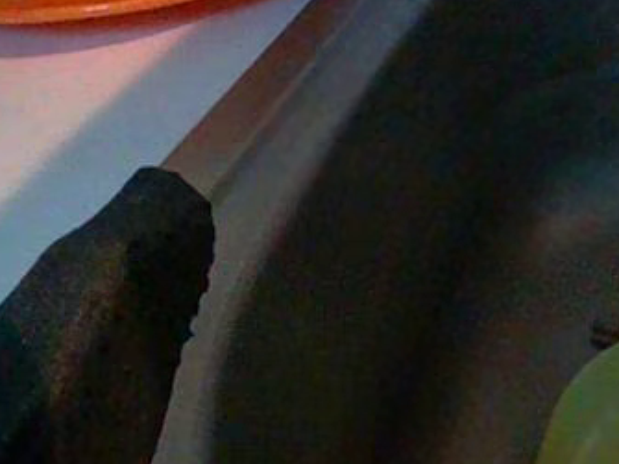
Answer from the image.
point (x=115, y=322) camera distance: 2.9 in
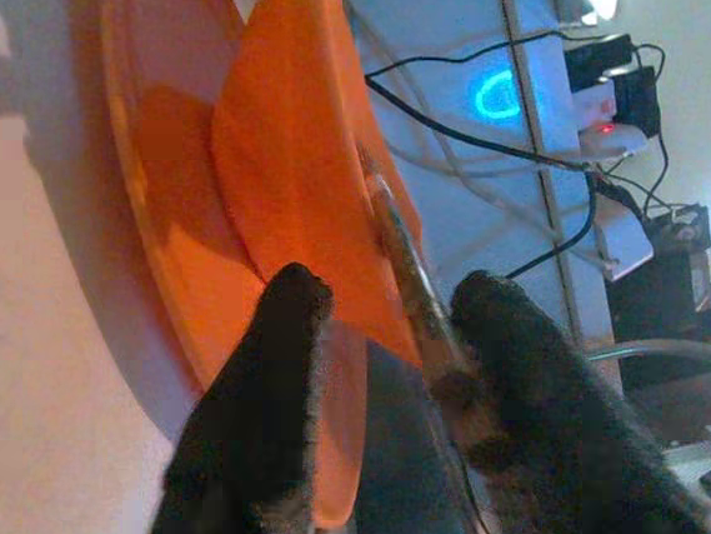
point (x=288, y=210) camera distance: 6.2 in
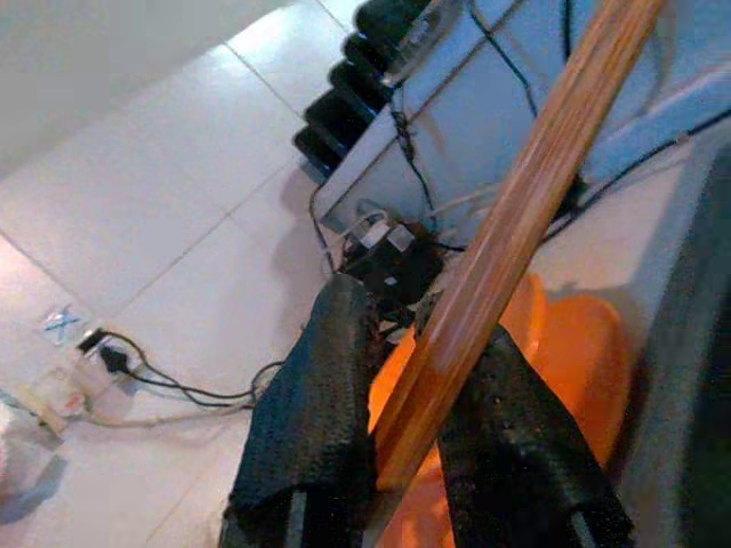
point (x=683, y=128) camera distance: 16.2 in
